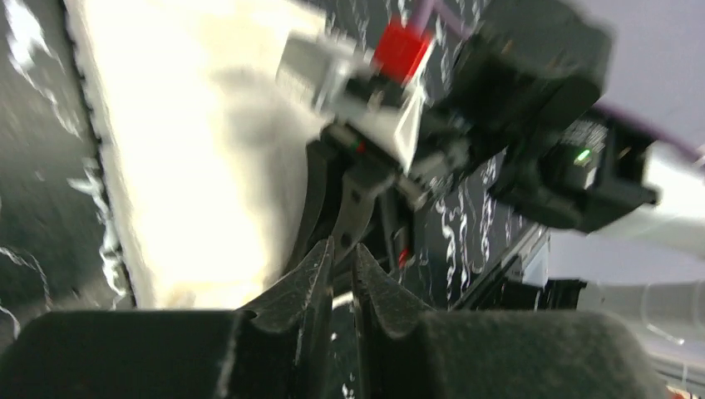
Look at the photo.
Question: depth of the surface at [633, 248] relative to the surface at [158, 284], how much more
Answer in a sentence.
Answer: It's 491 millimetres farther away.

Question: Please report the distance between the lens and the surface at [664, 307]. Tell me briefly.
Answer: Somewhere near 375 millimetres.

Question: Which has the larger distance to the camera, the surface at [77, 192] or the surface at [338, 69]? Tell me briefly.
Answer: Probably the surface at [77, 192].

